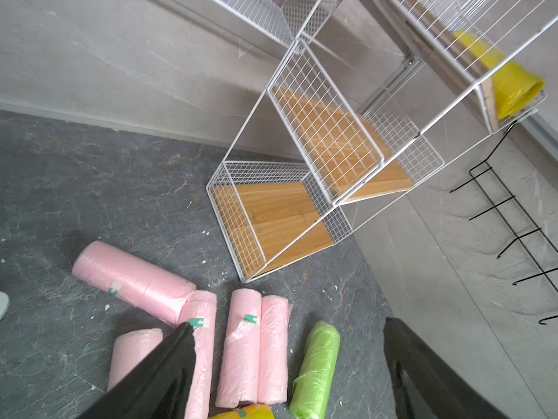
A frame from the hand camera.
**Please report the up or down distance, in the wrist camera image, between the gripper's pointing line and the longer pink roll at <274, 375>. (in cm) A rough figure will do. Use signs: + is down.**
26

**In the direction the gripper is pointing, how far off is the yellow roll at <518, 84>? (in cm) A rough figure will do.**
25

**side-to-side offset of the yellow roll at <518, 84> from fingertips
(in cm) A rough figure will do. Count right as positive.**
28

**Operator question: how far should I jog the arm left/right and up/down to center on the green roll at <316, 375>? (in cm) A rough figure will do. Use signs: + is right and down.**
[4, 30]

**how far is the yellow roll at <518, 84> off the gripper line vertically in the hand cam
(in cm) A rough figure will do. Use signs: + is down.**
-8

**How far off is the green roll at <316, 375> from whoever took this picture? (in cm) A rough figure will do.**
37

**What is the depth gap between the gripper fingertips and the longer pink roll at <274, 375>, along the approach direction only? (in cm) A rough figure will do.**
13

